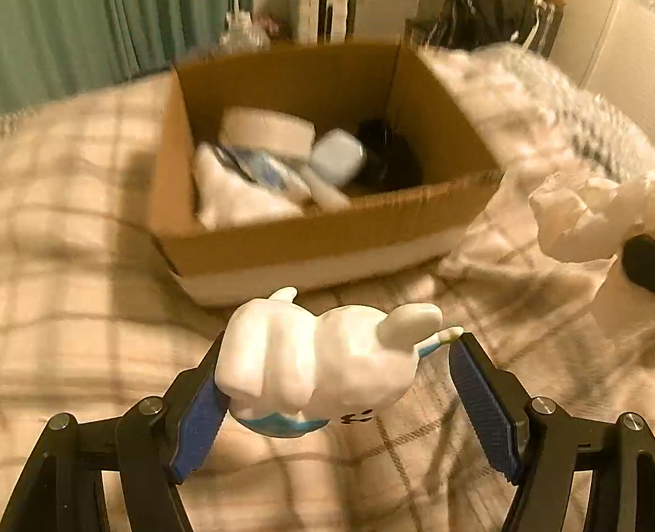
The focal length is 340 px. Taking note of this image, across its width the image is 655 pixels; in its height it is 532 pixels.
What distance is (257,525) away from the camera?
0.14m

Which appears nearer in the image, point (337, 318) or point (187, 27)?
point (337, 318)

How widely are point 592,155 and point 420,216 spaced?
0.30m

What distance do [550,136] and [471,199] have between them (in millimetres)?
199

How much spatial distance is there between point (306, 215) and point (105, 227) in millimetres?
182

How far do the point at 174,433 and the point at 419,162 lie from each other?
0.30 metres

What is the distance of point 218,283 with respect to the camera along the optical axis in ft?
0.68

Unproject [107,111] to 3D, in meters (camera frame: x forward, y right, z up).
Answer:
(0.299, -0.252, 0.169)

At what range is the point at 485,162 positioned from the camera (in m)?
0.21

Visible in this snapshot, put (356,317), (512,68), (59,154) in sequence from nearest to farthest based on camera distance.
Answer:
(356,317) < (59,154) < (512,68)

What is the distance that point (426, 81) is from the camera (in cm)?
25.9

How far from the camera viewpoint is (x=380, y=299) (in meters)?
0.27

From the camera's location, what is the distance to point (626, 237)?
0.09m

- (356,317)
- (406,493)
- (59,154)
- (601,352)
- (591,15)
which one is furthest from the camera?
(591,15)

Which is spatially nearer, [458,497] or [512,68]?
[458,497]

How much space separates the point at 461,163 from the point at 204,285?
20.4 cm

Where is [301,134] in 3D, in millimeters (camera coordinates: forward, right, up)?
(274, -23, 110)

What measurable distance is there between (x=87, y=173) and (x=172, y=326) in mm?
166

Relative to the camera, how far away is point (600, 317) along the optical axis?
0.12 meters

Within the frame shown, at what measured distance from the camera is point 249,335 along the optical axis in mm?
97

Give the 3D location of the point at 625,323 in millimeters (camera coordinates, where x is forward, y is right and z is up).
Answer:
(105, 127, -27)

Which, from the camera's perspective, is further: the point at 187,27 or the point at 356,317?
the point at 187,27

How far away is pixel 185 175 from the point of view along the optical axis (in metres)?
0.25
